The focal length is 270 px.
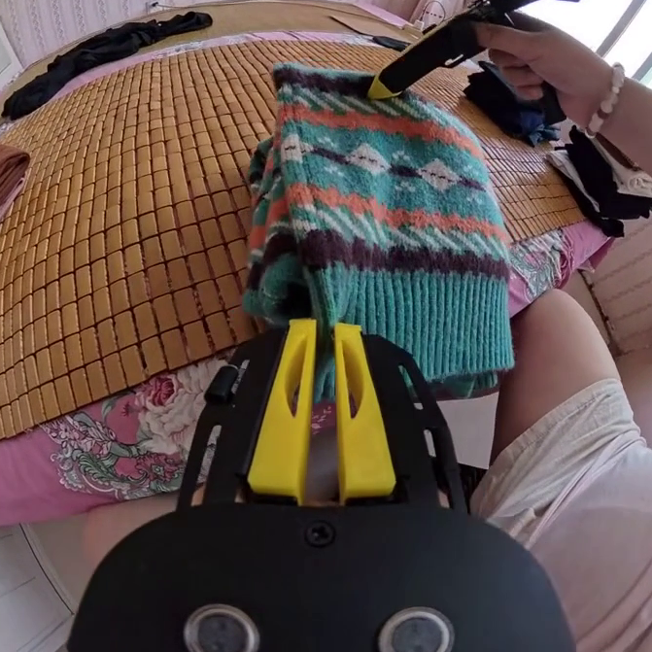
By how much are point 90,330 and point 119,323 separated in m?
0.040

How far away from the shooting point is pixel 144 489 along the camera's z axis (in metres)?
0.226

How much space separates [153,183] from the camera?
1.006 feet

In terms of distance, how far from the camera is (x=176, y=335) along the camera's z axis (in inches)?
10.01

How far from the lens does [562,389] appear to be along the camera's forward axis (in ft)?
0.903

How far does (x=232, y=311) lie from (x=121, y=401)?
0.502 feet

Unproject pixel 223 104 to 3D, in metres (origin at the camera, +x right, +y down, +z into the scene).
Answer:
(-0.195, -0.411, 0.386)

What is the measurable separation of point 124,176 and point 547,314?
712 millimetres

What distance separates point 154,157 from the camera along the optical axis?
0.319 meters

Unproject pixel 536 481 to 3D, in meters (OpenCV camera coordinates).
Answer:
(0.223, 0.167, 0.210)

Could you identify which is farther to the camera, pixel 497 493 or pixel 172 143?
pixel 172 143

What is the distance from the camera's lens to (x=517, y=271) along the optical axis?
15.06 inches

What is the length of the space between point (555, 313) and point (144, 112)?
83.0 centimetres

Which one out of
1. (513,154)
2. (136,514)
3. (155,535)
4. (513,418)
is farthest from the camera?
(513,154)

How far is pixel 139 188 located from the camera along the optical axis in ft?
0.973

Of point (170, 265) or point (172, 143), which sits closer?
point (170, 265)

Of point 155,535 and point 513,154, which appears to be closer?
point 155,535

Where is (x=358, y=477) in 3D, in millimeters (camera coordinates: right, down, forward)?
(8, 39, 63)

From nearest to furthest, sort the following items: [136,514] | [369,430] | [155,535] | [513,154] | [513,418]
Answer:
[155,535]
[369,430]
[136,514]
[513,418]
[513,154]

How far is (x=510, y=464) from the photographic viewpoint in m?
0.258

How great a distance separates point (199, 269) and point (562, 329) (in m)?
0.525

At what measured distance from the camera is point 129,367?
0.770 ft

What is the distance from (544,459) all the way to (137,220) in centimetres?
56.6
